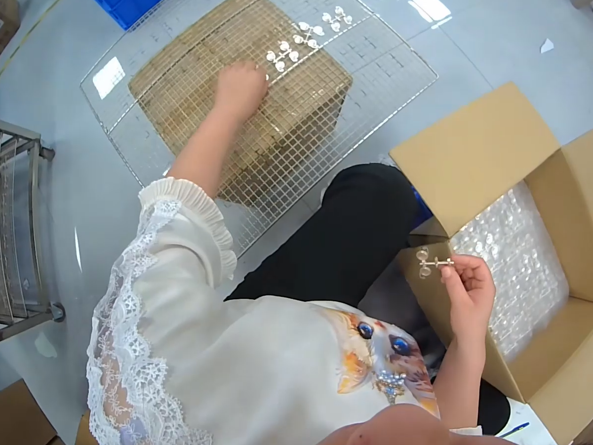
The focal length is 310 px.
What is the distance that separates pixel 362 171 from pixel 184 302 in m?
0.311

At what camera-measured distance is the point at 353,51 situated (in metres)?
0.515

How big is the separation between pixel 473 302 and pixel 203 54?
62.1cm

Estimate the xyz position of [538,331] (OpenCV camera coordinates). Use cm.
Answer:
(60.0, 28.3, 55.3)

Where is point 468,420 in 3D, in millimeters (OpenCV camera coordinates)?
(230, 286, 315)

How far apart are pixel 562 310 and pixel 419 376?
59.8 cm

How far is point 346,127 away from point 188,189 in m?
0.296

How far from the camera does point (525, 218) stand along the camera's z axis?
560 mm

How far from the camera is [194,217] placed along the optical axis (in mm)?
359

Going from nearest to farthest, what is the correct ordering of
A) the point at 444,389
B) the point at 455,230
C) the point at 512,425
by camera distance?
1. the point at 444,389
2. the point at 455,230
3. the point at 512,425

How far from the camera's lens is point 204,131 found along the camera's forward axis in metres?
0.402

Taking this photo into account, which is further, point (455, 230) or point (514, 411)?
point (514, 411)

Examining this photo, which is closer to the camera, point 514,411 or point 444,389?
point 444,389

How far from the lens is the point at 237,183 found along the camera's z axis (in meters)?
0.522

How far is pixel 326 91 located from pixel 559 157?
1.574ft

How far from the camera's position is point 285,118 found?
517 millimetres

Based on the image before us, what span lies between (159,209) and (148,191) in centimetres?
4.0

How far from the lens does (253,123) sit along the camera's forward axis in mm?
519

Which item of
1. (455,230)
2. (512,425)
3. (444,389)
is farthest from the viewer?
(512,425)

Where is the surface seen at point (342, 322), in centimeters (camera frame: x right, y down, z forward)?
(5.0, 11.5, 33.3)

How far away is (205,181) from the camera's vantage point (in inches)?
15.44

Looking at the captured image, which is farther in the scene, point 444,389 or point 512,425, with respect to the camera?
point 512,425

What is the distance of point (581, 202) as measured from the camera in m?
0.405
